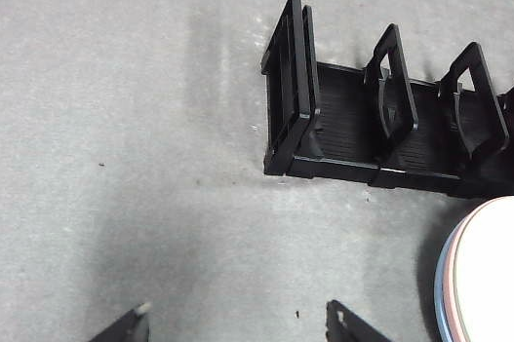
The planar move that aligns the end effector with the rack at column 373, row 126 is 12.0 cm right and 0.2 cm up.
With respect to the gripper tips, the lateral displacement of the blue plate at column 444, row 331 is 14.4 cm right.
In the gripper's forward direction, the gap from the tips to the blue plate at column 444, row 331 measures 15.9 cm.
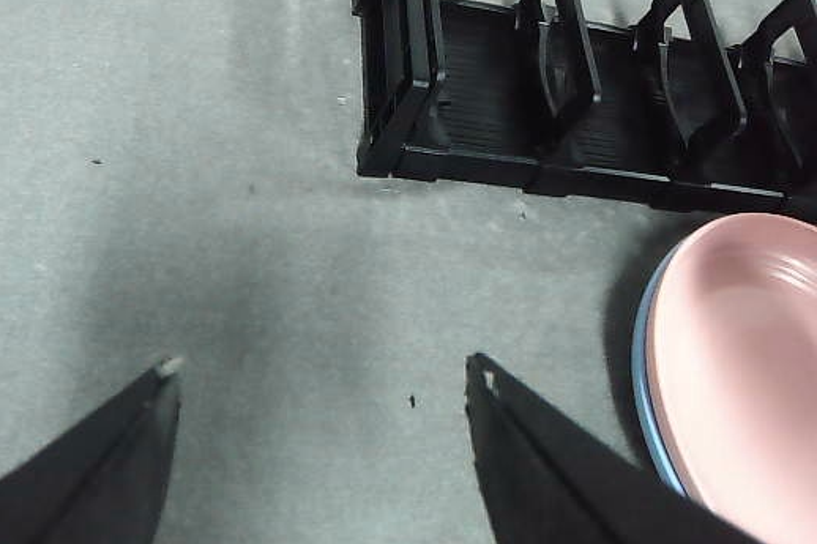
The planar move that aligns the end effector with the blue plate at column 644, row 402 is 14.1 cm right and 12.2 cm down.
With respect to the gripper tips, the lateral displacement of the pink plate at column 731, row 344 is 20.6 cm right.
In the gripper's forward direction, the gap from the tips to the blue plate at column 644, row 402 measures 16.4 cm.
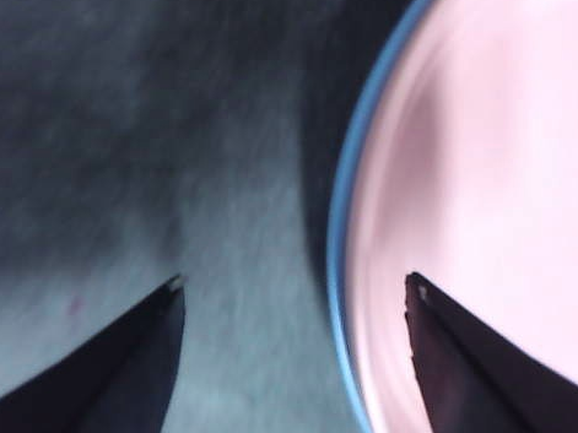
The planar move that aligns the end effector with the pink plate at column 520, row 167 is 6.8 cm right and 0.8 cm up.
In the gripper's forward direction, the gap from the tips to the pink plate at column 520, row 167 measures 5.5 cm.
